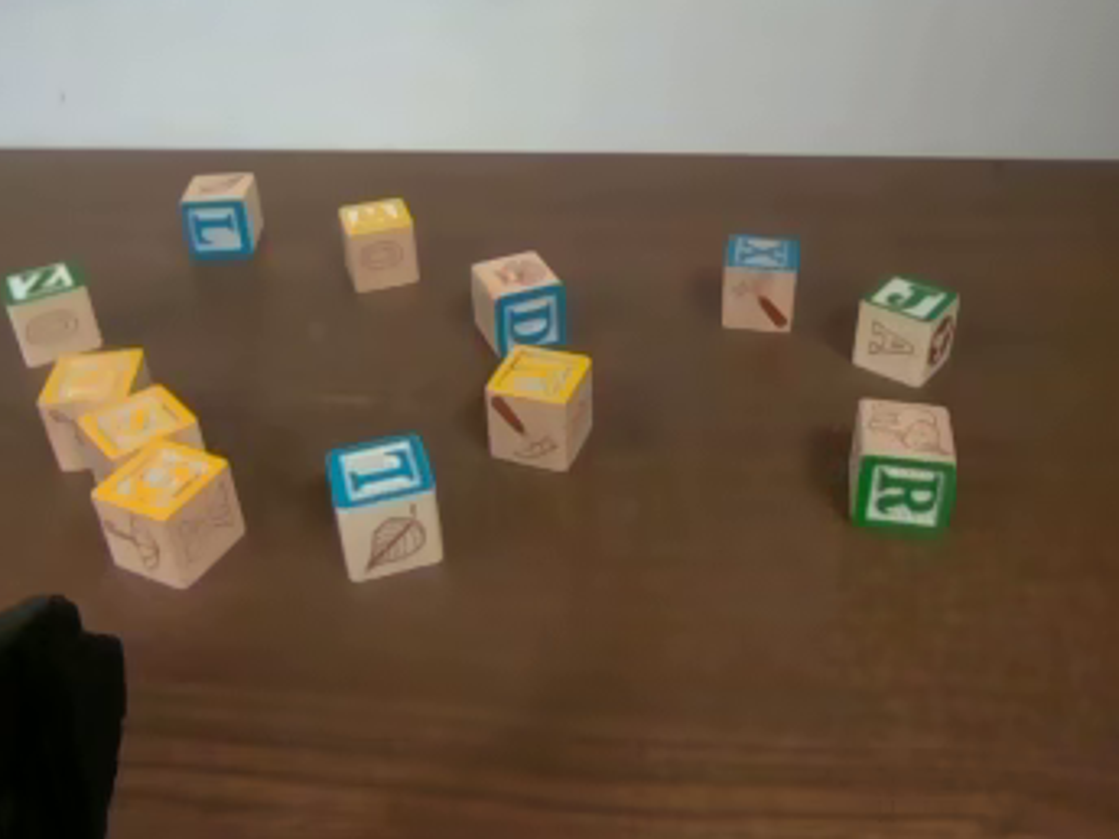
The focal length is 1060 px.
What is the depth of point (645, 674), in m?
0.303
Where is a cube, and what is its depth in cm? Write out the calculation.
Pixel: (167, 505)
Edges: (148, 446), (192, 579)
Size in the image = sqrt((192 - 148)**2 + (579 - 446)**2) = 140 px
Actual size ~ 4.5 cm
Depth = focal length * actual size / size in the image = 1060 * 4.5 / 140 = 34.1 cm
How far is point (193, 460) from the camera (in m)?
0.339
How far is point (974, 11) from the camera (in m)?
0.584
